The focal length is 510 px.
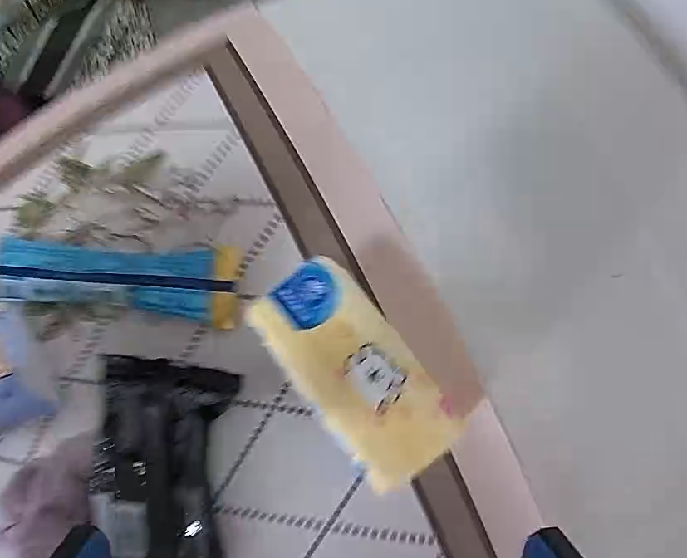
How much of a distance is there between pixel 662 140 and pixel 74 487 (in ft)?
1.395

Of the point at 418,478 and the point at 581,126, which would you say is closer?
the point at 418,478

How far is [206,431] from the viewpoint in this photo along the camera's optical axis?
242mm

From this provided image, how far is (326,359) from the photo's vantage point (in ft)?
0.632

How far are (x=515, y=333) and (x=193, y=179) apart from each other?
20.2 centimetres

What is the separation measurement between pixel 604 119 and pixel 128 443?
34.3 centimetres

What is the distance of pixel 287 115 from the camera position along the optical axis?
1.002 ft

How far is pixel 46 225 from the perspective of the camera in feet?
0.975

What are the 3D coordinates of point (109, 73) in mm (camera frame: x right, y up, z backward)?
(-169, 162, -336)

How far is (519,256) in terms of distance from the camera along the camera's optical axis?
0.268m

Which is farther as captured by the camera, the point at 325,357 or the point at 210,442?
the point at 210,442

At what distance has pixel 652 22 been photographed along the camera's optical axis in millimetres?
329

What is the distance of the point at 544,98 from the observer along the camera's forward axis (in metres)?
0.301

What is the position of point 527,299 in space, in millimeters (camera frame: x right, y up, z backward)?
(97, -8, -260)

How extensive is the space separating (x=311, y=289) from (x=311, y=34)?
0.216 m

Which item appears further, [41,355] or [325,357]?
[41,355]

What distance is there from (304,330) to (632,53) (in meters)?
0.325

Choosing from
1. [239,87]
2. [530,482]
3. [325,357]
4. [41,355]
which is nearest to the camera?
[325,357]

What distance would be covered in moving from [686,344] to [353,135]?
22.8 cm

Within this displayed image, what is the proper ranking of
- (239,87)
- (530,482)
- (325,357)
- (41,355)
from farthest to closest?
(239,87) > (41,355) > (530,482) > (325,357)

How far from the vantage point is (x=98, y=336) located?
26.9 centimetres

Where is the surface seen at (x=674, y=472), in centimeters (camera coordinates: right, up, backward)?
(18.5, -9.5, -22.5)

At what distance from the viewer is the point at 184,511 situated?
0.221 m
